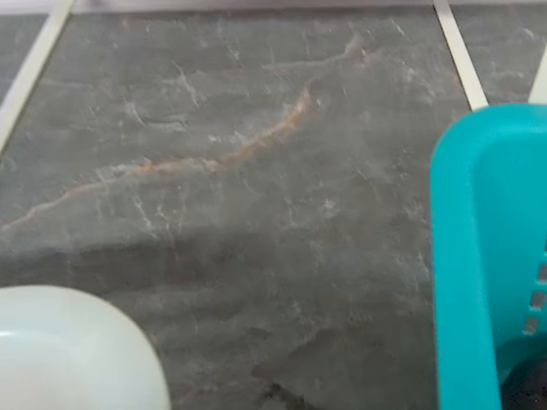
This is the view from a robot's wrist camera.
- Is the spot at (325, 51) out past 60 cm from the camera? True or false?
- false
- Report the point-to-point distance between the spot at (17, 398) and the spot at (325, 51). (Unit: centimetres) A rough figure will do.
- approximately 28 cm
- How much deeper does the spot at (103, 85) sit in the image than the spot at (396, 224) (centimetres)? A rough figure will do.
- approximately 9 cm
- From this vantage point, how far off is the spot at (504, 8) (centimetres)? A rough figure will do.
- approximately 40 cm
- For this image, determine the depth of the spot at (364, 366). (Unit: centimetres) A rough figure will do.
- approximately 23 cm
